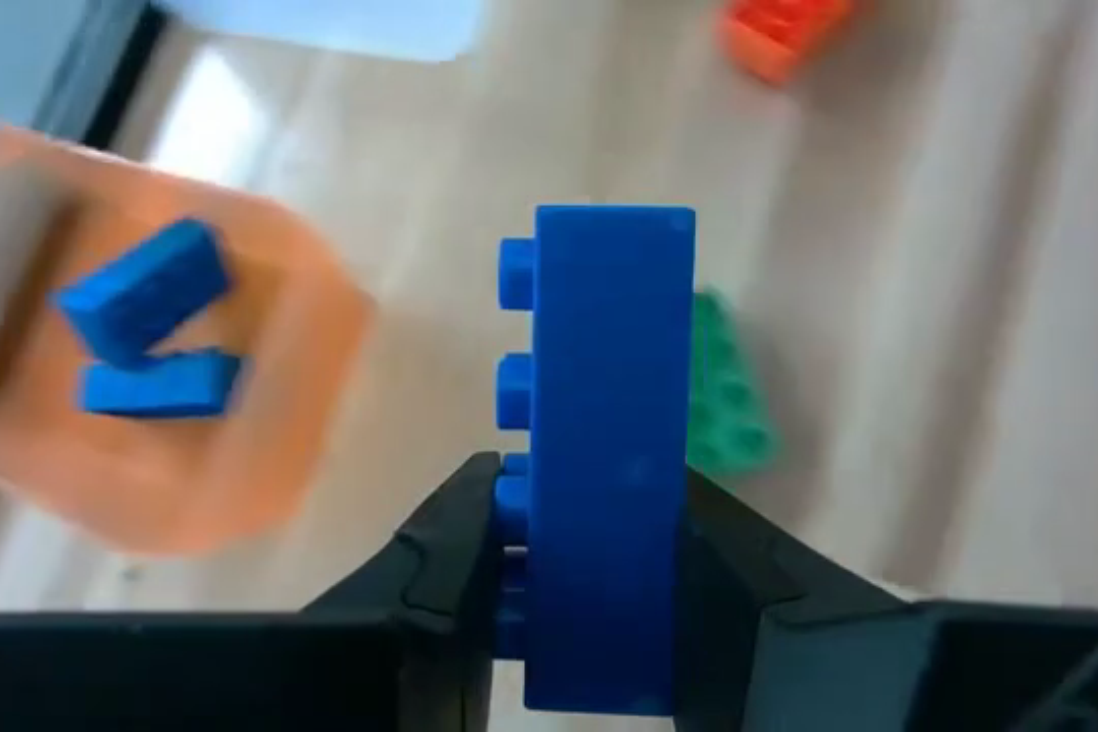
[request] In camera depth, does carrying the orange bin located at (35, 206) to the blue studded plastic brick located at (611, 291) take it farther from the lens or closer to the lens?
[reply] closer
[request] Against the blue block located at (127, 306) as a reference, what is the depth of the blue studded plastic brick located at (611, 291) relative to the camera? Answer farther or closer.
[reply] closer
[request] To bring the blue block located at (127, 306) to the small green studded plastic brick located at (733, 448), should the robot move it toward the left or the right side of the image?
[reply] right
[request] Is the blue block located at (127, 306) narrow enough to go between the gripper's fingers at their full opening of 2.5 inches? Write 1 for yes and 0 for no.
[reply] 1
